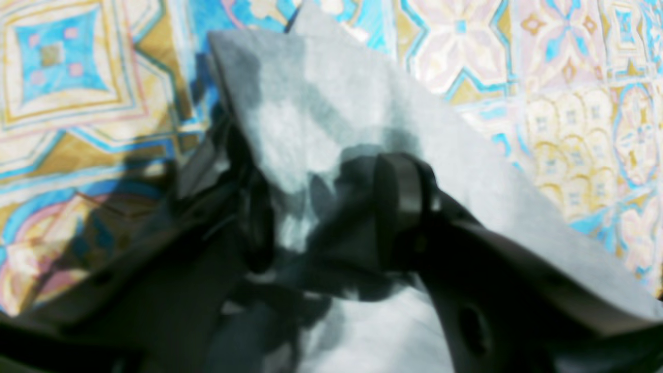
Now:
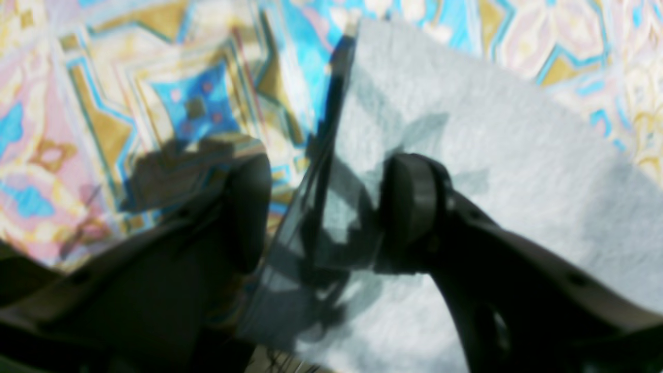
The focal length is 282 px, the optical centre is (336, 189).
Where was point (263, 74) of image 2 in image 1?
[148, 30]
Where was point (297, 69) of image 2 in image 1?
[193, 34]
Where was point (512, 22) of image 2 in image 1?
[425, 39]
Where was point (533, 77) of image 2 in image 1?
[443, 93]
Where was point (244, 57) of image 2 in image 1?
[126, 8]
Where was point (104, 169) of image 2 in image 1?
out of view
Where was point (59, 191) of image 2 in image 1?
out of view
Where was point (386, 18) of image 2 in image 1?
[301, 5]
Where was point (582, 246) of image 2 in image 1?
hidden
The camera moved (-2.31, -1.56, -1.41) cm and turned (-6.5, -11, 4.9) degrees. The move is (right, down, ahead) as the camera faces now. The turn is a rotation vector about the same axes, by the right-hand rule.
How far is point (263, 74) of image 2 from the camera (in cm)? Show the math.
Match in image 1: (148, 30)
Lens distortion: small
Without the rotation = (148, 30) rotated by (6.5, 11, -4.9) degrees = (196, 19)
Parallax in x = 196 − 263 = -67 px
Pixels from centre = 196 − 336 = -140 px
Depth = (focal length × move right − pixels from centre × move ahead) ÷ parallax = (282 × (-2.31) − (-140) × (-1.41)) ÷ (-67) = (-651.42 − 197.4) ÷ (-67) = -848.82 ÷ (-67) = 12.7 cm
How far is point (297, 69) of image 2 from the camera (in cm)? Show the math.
Match in image 1: (193, 34)
Lens distortion: small
Without the rotation = (193, 34) rotated by (6.5, 11, -4.9) degrees = (235, 15)
Parallax in x = 235 − 297 = -62 px
Pixels from centre = 235 − 336 = -101 px
Depth = (focal length × move right − pixels from centre × move ahead) ÷ parallax = (282 × (-2.31) − (-101) × (-1.41)) ÷ (-62) = (-651.42 − 142.41) ÷ (-62) = -793.83 ÷ (-62) = 12.8 cm
